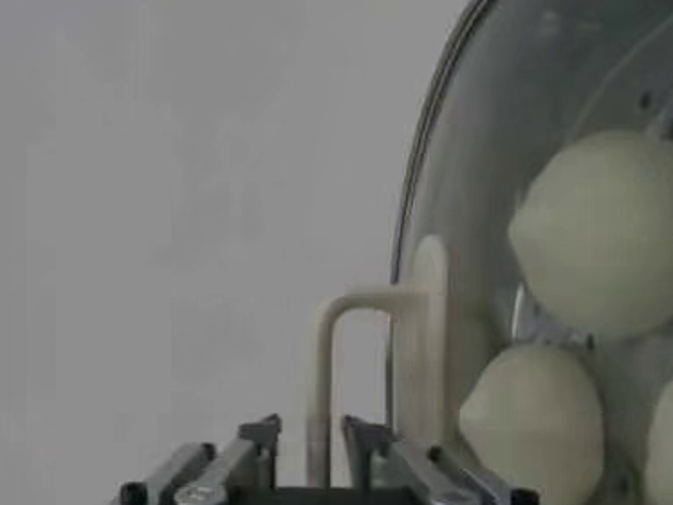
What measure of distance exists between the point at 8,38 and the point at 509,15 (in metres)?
0.420

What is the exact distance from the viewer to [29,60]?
0.470 meters

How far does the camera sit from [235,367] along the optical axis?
492mm

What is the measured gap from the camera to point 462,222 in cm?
30.4

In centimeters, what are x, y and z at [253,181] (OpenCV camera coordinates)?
(-7.0, -5.9, 49.6)

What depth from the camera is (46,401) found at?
0.467m

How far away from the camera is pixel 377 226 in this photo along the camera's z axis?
0.510 m

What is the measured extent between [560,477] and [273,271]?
0.307 metres

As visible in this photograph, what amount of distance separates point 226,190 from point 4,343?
0.729 ft

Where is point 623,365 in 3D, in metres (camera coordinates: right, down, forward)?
(0.110, 0.044, 0.236)

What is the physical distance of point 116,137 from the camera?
18.79 inches

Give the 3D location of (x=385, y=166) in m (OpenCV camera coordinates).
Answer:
(0.039, -0.071, 0.507)

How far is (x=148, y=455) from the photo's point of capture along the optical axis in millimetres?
480

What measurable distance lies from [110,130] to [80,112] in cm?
2.9

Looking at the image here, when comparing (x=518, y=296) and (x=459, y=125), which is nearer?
(x=459, y=125)

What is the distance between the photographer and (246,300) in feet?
1.628

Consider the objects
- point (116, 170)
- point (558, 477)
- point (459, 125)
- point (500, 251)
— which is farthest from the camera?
point (116, 170)

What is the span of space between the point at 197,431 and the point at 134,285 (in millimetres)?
134

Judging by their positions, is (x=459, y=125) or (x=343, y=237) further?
(x=343, y=237)

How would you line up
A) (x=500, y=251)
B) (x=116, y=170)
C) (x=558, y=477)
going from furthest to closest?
(x=116, y=170)
(x=500, y=251)
(x=558, y=477)

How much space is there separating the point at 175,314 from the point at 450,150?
293 millimetres

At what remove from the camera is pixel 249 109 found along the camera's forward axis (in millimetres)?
493
